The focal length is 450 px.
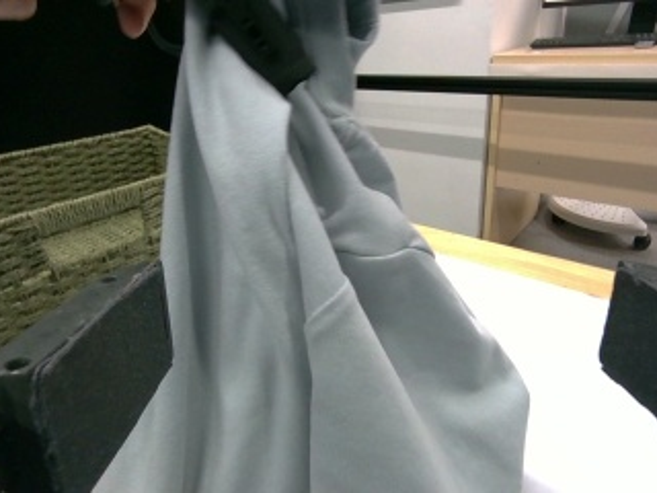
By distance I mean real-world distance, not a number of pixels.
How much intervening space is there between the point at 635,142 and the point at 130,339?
1.421 m

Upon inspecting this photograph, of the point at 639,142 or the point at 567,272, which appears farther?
the point at 639,142

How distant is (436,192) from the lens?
5.153 ft

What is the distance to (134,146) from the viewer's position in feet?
2.060

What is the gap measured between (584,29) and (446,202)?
0.900 m

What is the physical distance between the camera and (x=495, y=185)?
1.467 m

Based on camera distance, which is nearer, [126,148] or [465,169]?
[126,148]

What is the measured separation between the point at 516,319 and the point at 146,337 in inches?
13.39

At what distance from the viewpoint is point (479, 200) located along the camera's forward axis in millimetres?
1484

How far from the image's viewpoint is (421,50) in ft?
4.497

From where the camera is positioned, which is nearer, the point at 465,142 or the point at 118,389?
the point at 118,389

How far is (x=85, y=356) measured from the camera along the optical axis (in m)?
0.066

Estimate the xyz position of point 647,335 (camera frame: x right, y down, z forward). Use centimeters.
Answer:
(5.9, 1.6, 7.9)

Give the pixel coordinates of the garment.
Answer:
[321, 309]

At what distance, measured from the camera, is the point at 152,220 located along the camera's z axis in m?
0.409

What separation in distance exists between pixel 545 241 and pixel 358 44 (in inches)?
67.99

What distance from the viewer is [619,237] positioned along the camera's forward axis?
1683mm

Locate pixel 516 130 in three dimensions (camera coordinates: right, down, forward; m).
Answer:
(0.580, -0.358, 1.352)
